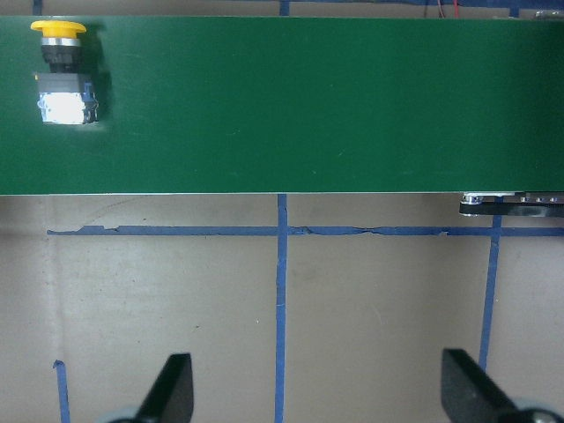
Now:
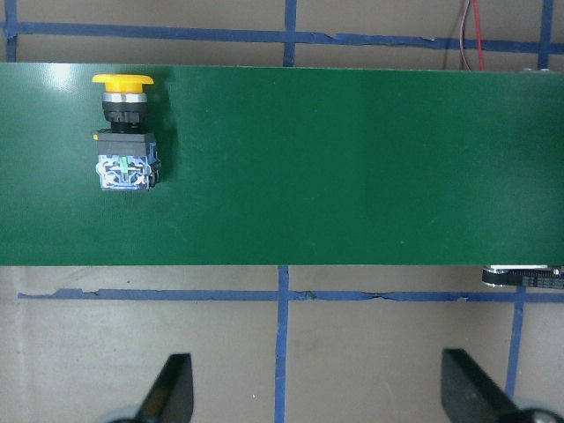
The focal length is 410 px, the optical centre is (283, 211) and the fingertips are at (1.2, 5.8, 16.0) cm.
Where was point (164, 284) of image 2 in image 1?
[176, 221]
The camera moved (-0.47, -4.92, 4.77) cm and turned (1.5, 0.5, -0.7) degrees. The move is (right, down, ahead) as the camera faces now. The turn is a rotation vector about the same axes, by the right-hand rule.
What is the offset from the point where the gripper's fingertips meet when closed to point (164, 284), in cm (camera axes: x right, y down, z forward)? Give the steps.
In image 1: (176, 221)
Lens distortion: small
Without the rotation = (176, 221) rotated by (-1.5, -0.5, 0.7) degrees = (172, 230)
Disparity in y = 230 - 284 = -54 px
Pixels from centre = 230 - 211 = 19 px
Depth = (focal length * move down - pixels from centre * move ahead) / disparity = (410 * (-4.92) - 19 * 4.77) / (-54) = (-2017.2 - 90.63) / (-54) = -2107.83 / (-54) = 39.0 cm
Right of the camera = (x - centre x) * depth / focal length = (164 - 283) * 39.0 / 410 = -11.3 cm
Down from the camera = (y - centre y) * depth / focal length = (284 - 211) * 39.0 / 410 = 6.9 cm
Offset = (right, down, depth) - fingertips = (-11.3, 6.9, 39.0) - (1.2, 5.8, 16.0) = (-12.5, 1.1, 23.0) cm
Is that point where the fingertips would close? no
